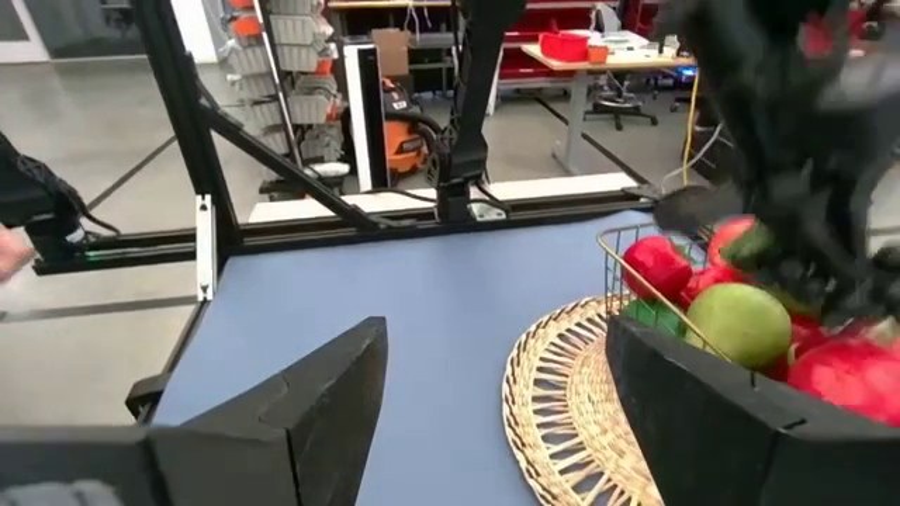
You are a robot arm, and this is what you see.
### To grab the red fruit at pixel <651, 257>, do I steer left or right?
right

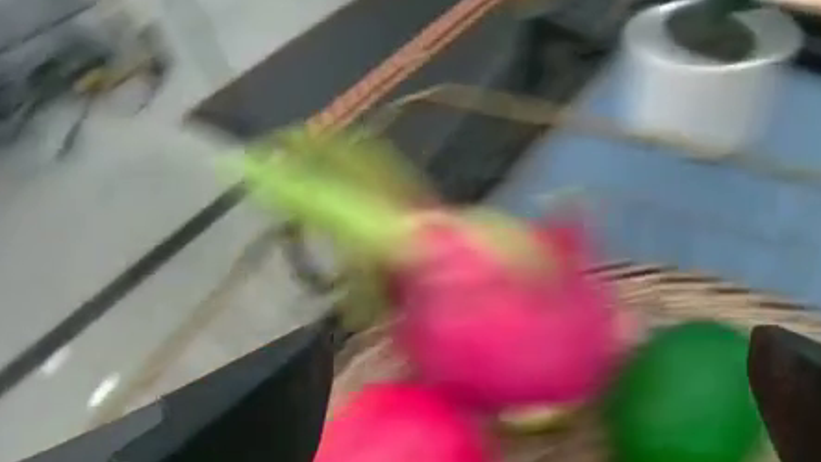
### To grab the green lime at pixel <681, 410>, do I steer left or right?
right

